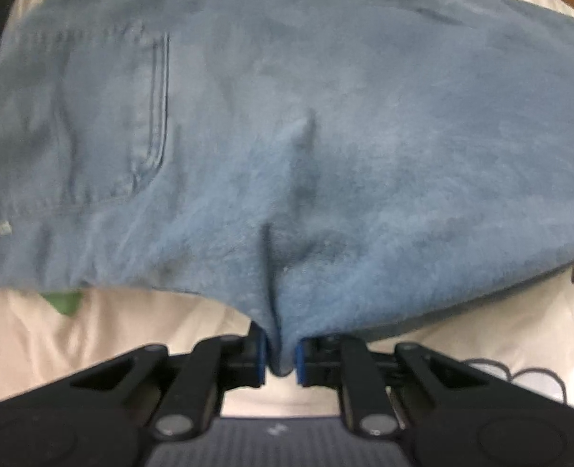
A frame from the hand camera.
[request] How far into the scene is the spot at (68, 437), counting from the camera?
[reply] ~4.6 cm
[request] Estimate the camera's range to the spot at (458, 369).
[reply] ~7.7 cm
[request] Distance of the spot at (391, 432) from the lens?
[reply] ~5.6 cm
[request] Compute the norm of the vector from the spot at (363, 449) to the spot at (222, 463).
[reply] ~2.4 cm
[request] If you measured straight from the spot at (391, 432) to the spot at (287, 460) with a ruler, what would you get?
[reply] ~2.0 cm
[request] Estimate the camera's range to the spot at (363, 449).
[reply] ~5.1 cm
